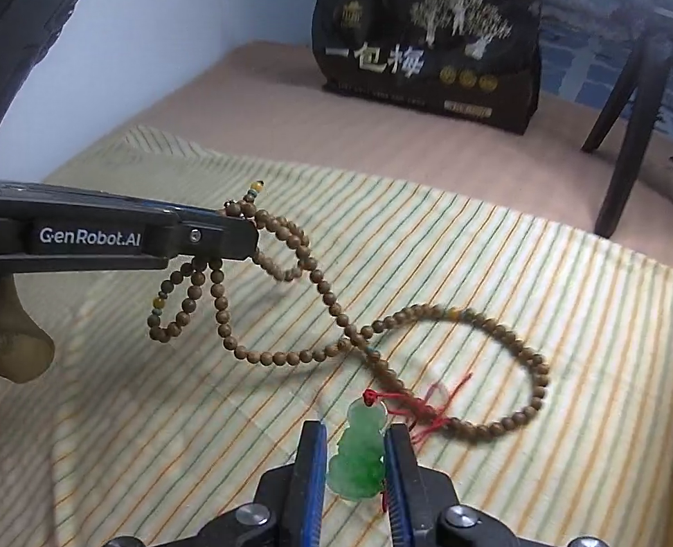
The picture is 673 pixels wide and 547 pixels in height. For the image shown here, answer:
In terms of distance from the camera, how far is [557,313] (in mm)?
217

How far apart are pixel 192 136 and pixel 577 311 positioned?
1.278 ft

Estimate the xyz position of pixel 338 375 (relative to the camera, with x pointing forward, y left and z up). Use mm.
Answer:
(206, -1, -50)

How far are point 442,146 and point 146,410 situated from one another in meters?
0.310

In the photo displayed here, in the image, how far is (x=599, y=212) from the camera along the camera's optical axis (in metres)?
0.286

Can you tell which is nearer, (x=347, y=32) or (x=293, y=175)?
(x=293, y=175)

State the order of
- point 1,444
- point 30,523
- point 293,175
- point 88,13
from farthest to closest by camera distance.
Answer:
point 88,13, point 293,175, point 1,444, point 30,523

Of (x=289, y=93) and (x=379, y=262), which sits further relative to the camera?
(x=289, y=93)

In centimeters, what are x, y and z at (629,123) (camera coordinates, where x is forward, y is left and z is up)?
(24.0, -20.8, 11.5)

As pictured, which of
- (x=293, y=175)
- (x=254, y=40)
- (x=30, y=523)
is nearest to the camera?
(x=30, y=523)

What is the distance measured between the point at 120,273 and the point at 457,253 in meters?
0.231

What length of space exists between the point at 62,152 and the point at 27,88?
10.1 centimetres

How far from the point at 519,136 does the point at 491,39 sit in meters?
0.099

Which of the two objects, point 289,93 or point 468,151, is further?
point 289,93

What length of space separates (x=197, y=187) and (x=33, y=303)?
0.542ft

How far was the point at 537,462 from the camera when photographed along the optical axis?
161 mm

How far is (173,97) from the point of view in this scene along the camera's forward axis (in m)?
0.518

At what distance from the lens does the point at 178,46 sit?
1.697 ft

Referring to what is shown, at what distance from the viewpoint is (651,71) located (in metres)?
0.212

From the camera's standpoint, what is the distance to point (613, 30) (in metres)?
0.734

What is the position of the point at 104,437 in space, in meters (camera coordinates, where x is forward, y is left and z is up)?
(0.192, 0.127, -0.085)

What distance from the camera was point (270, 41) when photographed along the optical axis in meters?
0.649

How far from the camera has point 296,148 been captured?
37.2 centimetres
